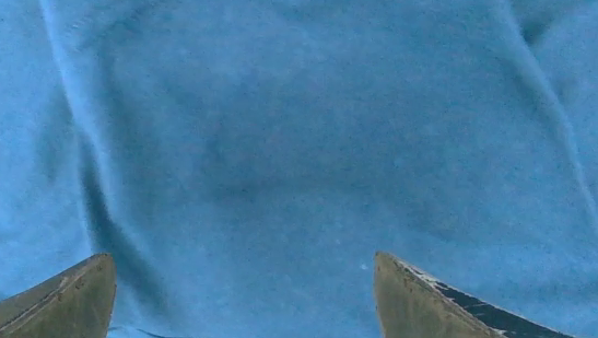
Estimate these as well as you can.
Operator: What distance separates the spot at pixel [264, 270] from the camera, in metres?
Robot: Its depth is about 0.188 metres.
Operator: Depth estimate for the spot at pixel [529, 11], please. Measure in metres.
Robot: The depth is 0.154 metres.
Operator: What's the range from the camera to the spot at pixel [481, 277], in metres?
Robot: It's about 0.180 metres away.
